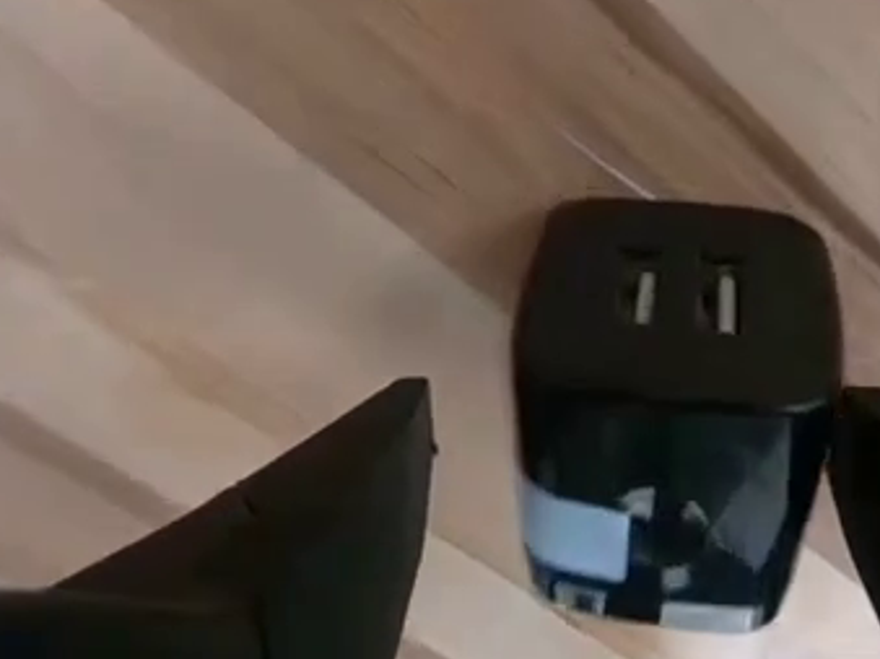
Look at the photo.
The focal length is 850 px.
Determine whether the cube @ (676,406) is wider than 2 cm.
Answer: yes
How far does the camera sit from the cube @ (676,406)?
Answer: About 9 cm from the camera.
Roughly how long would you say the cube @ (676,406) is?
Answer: It's 5 cm long.
